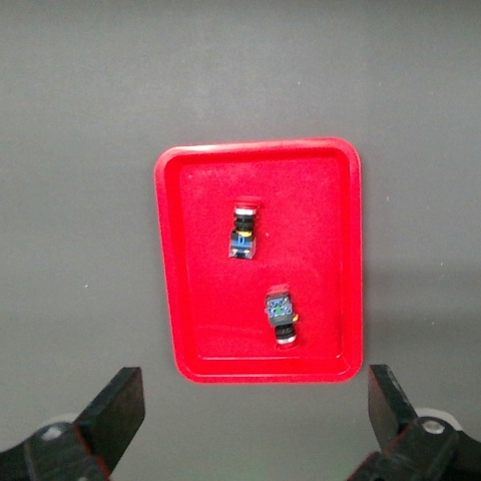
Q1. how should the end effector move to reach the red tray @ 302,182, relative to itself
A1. Right: 37 mm, up: 113 mm, forward: 370 mm

